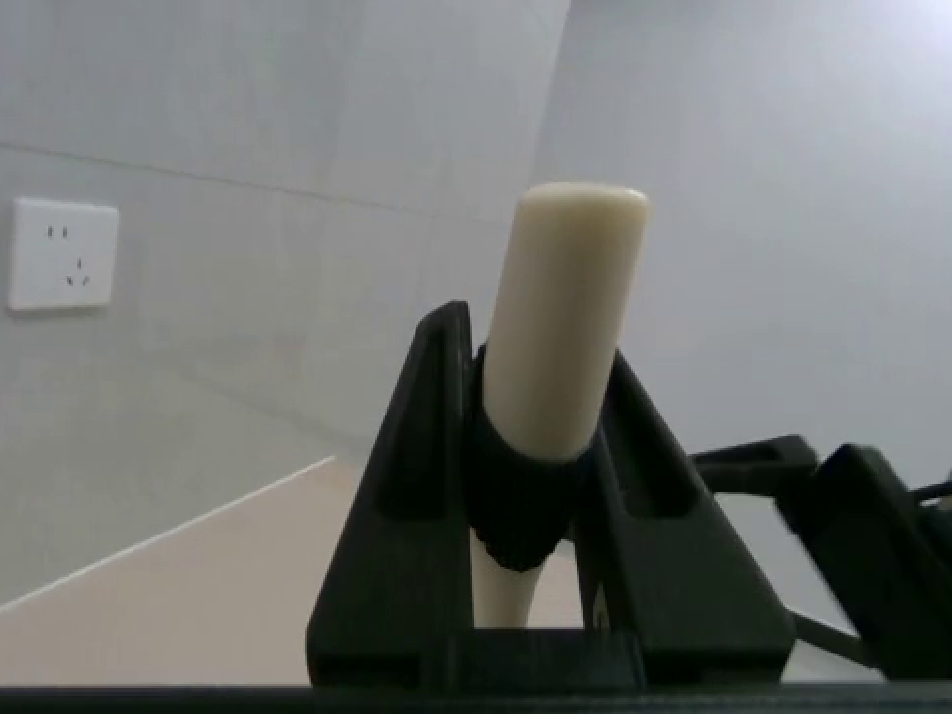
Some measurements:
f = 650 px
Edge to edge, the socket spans 3.4 inches.
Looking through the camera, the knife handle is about 2.7 inches away.
